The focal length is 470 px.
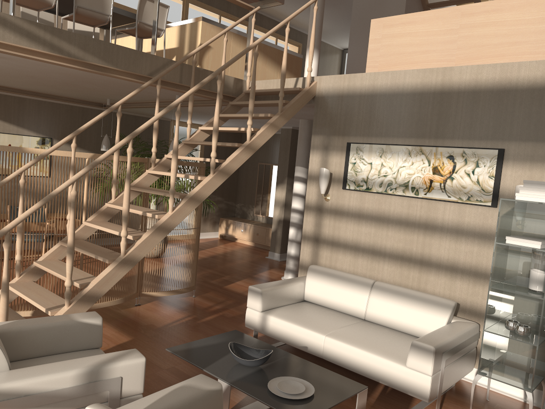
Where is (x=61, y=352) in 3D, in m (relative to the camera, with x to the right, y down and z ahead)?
(-1.33, 0.93, 2.97)

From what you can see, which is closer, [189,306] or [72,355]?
[72,355]

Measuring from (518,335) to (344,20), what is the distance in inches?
351

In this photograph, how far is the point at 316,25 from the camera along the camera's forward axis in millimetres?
6777

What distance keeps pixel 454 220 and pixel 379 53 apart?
1.91 metres

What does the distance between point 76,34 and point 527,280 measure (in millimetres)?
4282

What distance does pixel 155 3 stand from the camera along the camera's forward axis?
4.84 m

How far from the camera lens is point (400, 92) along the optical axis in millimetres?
4513

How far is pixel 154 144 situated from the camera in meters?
4.83

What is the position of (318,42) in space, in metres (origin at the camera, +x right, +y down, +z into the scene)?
(0.66, -2.33, 6.81)

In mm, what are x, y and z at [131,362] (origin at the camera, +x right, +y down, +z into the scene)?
(-755, 843, 2522)

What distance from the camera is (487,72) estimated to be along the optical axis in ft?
13.1

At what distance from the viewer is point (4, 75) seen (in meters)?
5.80

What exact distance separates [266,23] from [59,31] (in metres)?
7.42

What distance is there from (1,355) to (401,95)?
12.5 ft

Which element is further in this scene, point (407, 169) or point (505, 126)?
point (407, 169)

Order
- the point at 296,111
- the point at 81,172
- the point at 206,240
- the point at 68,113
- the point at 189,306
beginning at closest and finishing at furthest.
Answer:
the point at 81,172 → the point at 296,111 → the point at 189,306 → the point at 68,113 → the point at 206,240

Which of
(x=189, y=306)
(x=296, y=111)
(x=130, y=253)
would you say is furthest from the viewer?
(x=189, y=306)

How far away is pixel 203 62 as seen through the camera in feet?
21.6

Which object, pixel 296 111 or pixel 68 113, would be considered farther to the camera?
pixel 68 113

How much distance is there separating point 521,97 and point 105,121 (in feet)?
21.8

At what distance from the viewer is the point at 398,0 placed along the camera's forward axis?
8.48 metres

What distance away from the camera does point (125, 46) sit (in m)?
7.77
